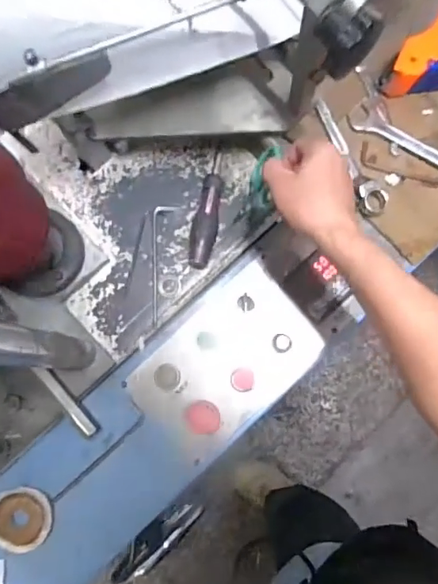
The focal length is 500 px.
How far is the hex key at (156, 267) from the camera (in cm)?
63.0
